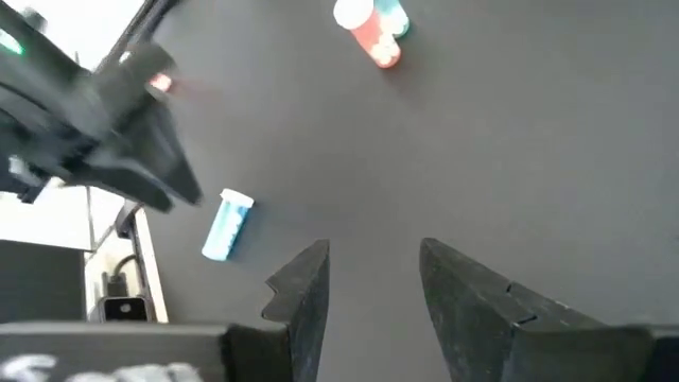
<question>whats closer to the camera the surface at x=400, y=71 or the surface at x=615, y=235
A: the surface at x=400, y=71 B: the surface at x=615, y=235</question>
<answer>B: the surface at x=615, y=235</answer>
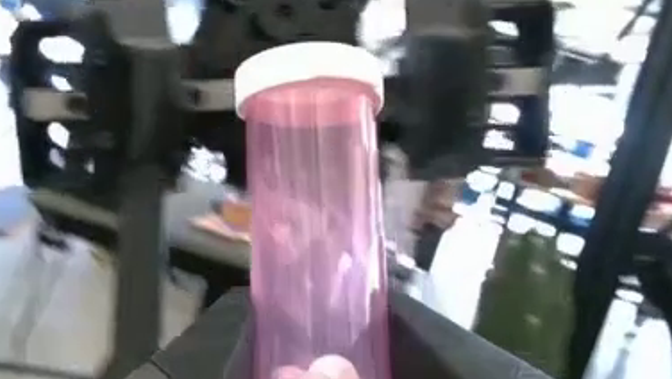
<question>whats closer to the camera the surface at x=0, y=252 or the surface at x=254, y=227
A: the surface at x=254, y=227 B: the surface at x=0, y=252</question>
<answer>A: the surface at x=254, y=227</answer>
